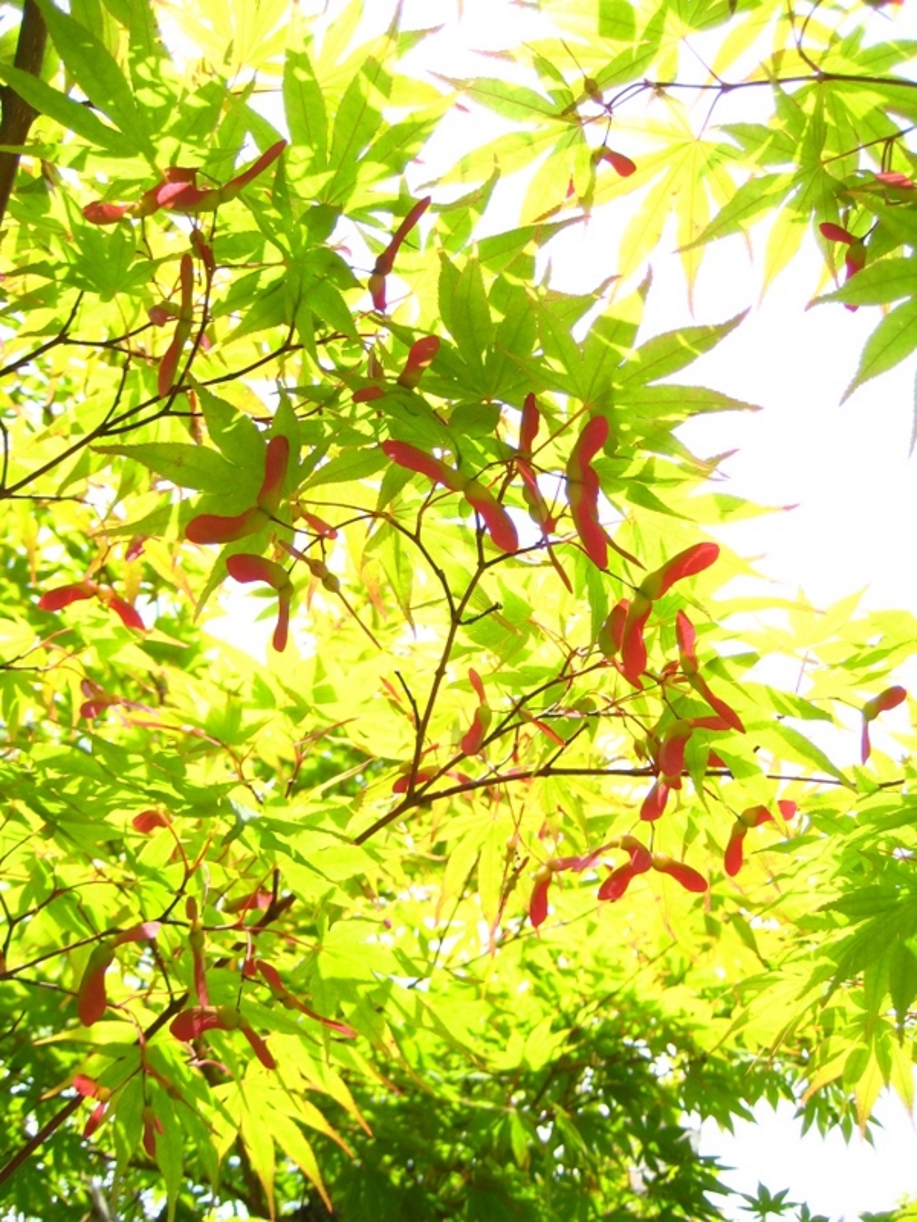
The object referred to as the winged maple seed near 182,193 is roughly four centimetres long.
